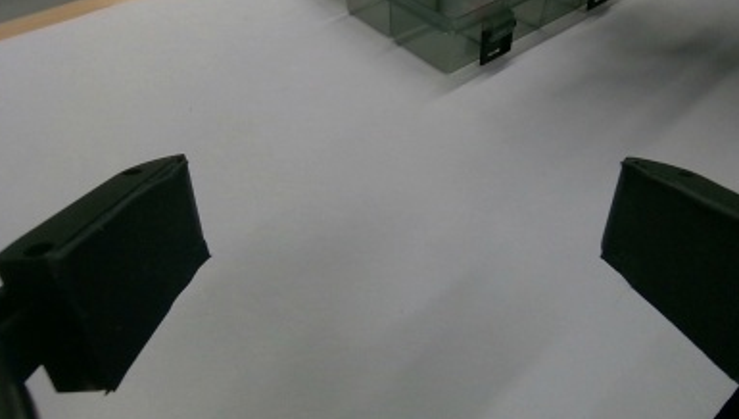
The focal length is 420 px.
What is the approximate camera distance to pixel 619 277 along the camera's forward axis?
0.183 metres

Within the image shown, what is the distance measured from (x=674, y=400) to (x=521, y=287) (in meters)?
0.067

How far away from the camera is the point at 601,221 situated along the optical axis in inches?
7.97

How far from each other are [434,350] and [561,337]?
0.172 feet

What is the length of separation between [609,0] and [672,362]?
0.990 feet

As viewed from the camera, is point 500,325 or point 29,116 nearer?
point 500,325

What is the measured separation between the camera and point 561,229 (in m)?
0.201

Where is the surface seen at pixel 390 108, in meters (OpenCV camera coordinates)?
(0.014, -0.065, 0.266)

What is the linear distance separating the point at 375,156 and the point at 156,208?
17.2 centimetres

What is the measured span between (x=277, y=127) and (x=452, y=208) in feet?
0.399

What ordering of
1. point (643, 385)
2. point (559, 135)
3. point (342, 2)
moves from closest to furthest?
point (643, 385)
point (559, 135)
point (342, 2)

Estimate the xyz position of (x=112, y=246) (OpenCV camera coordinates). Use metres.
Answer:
(-0.041, 0.006, 0.066)

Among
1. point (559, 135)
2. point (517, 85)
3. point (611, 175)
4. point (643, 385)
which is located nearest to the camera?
point (643, 385)

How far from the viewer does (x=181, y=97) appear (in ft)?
0.944

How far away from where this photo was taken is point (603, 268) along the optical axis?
0.187m

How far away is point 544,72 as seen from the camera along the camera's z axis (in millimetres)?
282

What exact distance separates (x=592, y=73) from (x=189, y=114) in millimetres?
271

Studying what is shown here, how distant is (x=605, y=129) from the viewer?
0.242 meters

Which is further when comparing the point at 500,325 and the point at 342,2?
the point at 342,2

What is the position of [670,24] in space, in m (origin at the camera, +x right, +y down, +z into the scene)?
(0.230, -0.142, 0.310)

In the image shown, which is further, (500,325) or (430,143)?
(430,143)

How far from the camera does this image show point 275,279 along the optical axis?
0.193 m

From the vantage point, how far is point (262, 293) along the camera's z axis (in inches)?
7.44
